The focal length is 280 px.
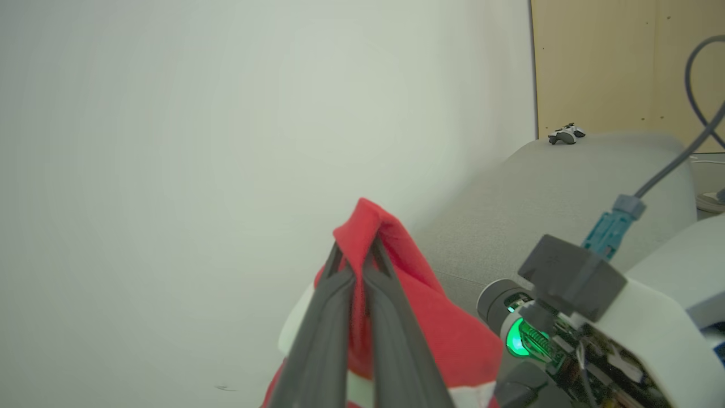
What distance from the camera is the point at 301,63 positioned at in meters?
0.744

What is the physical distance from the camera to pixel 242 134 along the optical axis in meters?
0.673

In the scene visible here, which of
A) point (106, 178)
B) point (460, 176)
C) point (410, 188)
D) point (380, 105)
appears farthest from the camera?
point (460, 176)

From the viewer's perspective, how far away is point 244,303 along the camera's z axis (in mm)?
720

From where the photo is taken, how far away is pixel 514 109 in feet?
5.263

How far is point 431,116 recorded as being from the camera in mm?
1136

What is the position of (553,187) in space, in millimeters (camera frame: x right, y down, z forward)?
(524, -80, 740)

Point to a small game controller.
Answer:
[566,135]

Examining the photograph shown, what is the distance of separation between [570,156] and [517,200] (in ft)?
1.070

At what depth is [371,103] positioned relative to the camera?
921 mm

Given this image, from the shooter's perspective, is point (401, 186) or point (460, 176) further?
point (460, 176)

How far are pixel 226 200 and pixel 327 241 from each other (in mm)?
321

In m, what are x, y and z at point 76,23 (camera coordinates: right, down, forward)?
(-0.520, -0.352, 0.456)

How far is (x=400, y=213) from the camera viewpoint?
105.9 centimetres

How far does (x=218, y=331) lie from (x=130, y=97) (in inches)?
22.12

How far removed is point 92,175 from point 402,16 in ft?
3.360

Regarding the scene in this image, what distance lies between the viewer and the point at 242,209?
0.696 m

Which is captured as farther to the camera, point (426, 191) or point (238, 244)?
point (426, 191)
